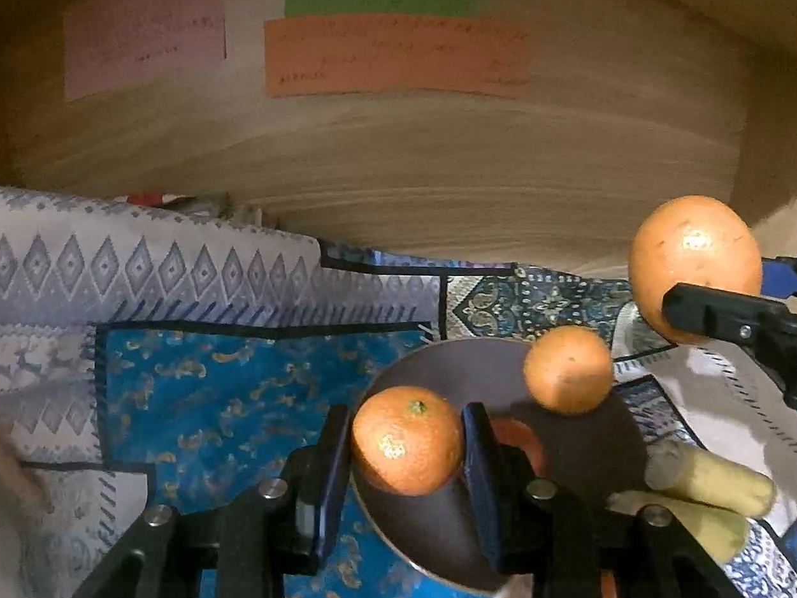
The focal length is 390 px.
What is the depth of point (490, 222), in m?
0.33
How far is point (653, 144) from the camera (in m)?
0.31
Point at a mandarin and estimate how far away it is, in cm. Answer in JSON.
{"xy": [407, 441], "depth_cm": 9.8}
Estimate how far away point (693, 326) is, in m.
0.12
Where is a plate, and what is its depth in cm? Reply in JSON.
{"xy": [447, 363], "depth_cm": 28.5}
